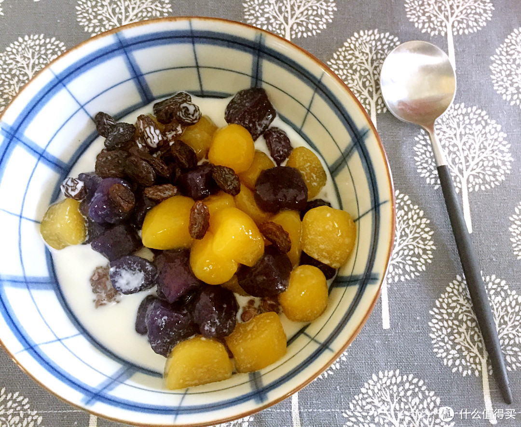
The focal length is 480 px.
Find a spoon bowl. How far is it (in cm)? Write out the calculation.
Position in the image: (418, 82)
Opposite edges: (412, 40), (423, 127)
Apparent size = √((423 - 412)² + (127 - 40)²) = 88 px
Physical size ≈ 4.9 cm
Depth = focal length × physical size / apparent size = 480 × 4.9 / 88 = 26.7 cm
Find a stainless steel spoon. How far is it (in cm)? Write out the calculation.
Position in the image: (421, 105)
Opposite edges: (405, 43), (510, 402)
Apparent size = √((510 - 405)² + (402 - 43)²) = 374 px
Physical size ≈ 21.1 cm
Depth = focal length × physical size / apparent size = 480 × 21.1 / 374 = 27.1 cm
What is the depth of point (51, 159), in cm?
24.6
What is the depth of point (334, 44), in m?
0.278
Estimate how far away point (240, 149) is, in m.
0.242
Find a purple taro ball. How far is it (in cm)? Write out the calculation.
Position in the image: (132, 274)
Opposite edges: (109, 274), (157, 274)
Apparent size = 157 - 109 = 48 px
Physical size ≈ 2.3 cm
Depth = focal length × physical size / apparent size = 480 × 2.3 / 48 = 23.0 cm
